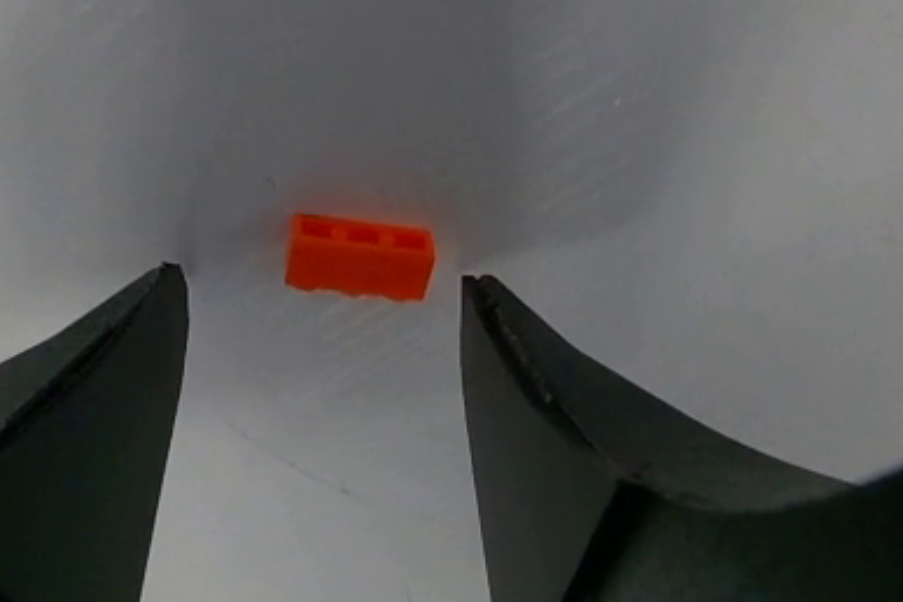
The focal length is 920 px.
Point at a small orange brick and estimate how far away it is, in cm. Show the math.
Position in the image: (360, 255)
Opposite edges: (285, 248), (435, 266)
Size in pixels = sqrt((435 - 285)**2 + (266 - 248)**2) = 151 px
True size ~ 2.5 cm
Depth = focal length * true size / size in pixels = 920 * 2.5 / 151 = 15.2 cm
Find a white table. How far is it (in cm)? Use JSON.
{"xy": [733, 38], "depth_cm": 14.2}
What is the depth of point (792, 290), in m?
0.168
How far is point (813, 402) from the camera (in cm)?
18.3
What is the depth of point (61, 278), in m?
0.157
